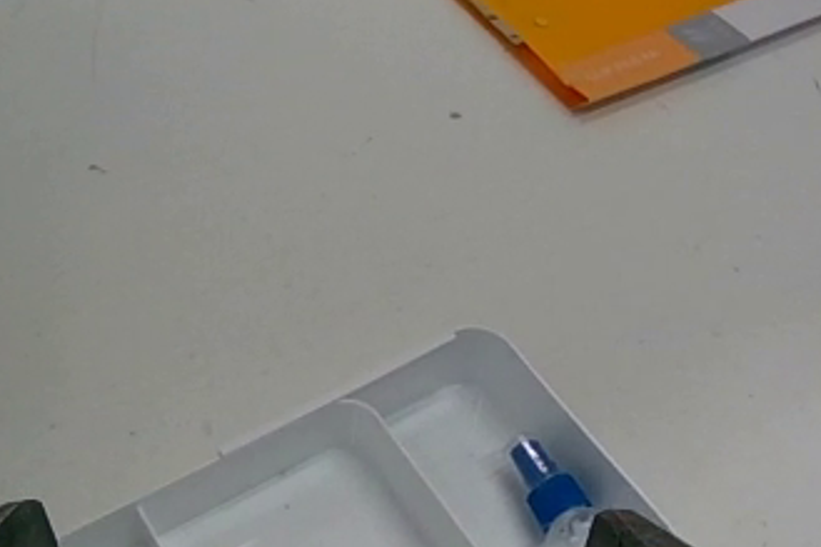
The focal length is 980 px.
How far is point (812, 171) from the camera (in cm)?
56.0
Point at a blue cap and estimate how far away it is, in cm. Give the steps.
Position in the image: (555, 490)
Edges: (523, 438), (563, 510)
Size in the image = sqrt((563 - 523)^2 + (510 - 438)^2) = 82 px
True size ≈ 3.6 cm
Depth = focal length * true size / size in the image = 980 * 3.6 / 82 = 43.0 cm
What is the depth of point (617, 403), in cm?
46.4
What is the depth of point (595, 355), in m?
0.479
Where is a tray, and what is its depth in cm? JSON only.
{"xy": [365, 528], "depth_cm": 41.6}
